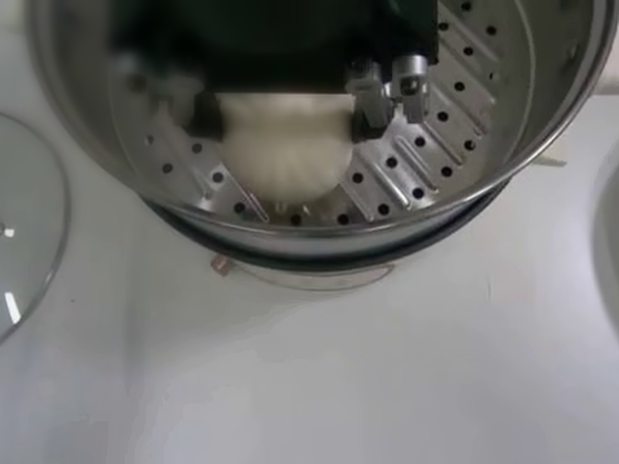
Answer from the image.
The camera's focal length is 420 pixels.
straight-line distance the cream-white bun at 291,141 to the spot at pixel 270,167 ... 1.9 cm.
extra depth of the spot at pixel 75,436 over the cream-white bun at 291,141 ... 13.7 cm.
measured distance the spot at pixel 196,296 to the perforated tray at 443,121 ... 26.4 cm.
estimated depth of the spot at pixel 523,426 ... 34.1 cm.
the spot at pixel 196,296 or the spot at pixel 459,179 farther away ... The spot at pixel 196,296.
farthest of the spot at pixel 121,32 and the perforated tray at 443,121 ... The perforated tray at 443,121.
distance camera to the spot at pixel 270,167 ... 23.4 cm.
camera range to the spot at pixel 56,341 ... 39.0 cm.
